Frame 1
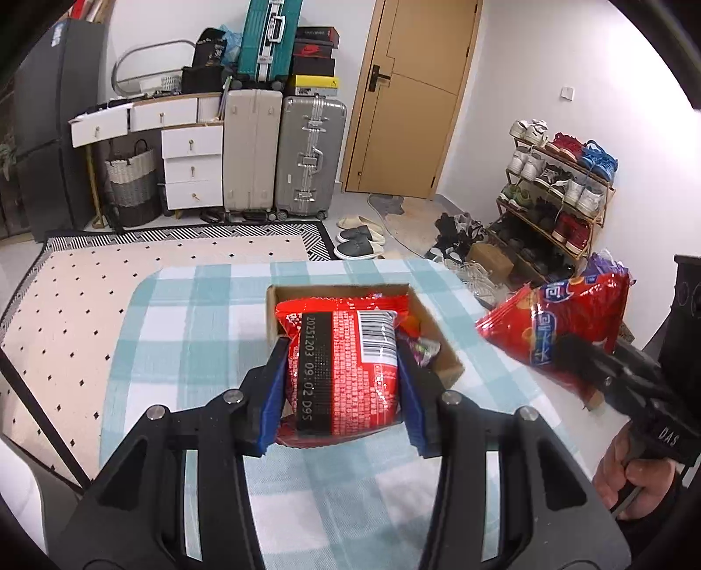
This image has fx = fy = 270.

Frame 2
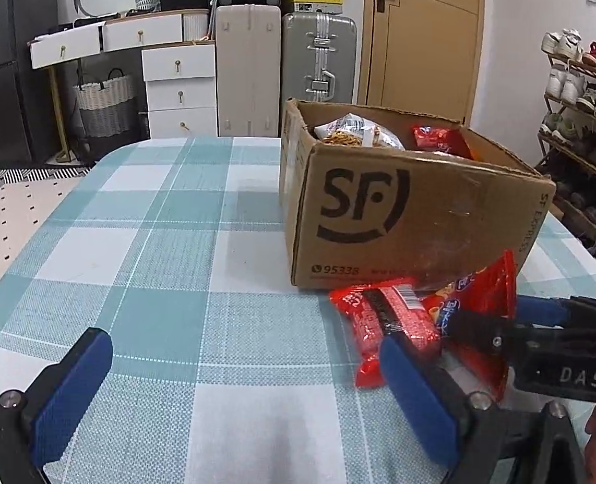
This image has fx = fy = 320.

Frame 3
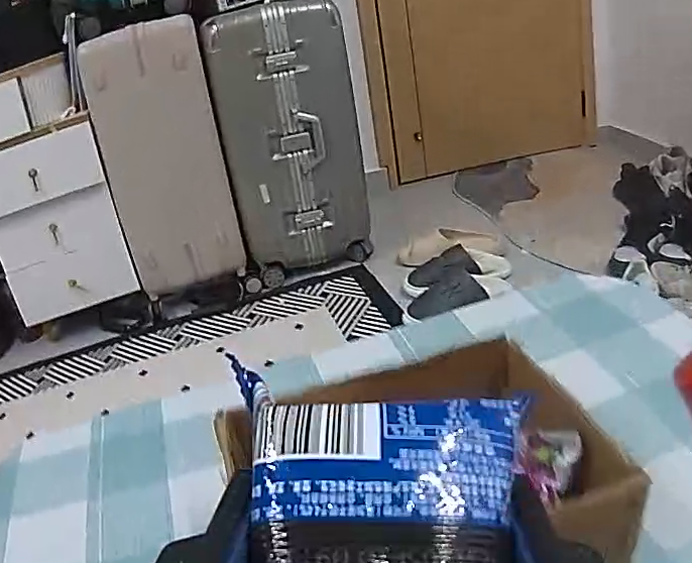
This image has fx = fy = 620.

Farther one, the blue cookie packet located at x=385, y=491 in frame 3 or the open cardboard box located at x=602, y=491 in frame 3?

the open cardboard box

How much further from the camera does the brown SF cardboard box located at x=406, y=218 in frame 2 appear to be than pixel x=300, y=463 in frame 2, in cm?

around 5.8 cm

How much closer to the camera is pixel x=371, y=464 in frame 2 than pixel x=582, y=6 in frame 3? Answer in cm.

218.2 cm

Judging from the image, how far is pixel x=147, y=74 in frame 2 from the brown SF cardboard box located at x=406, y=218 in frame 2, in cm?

around 151.8 cm

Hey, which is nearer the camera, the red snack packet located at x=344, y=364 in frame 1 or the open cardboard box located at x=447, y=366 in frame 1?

the red snack packet

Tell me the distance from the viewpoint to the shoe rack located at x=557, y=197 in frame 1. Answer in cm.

around 107.4 cm

